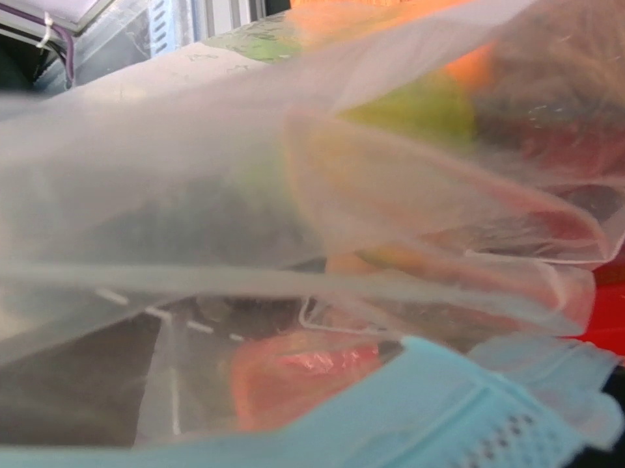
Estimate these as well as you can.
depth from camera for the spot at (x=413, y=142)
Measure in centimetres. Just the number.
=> 18.0
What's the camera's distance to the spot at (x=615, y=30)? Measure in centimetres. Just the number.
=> 18.7
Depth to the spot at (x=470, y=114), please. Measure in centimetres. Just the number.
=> 18.5
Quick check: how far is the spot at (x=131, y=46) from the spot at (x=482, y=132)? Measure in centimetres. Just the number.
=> 38.1
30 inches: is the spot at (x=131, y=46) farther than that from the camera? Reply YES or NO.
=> NO.
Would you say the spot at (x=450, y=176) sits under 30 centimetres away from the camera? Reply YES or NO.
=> YES.
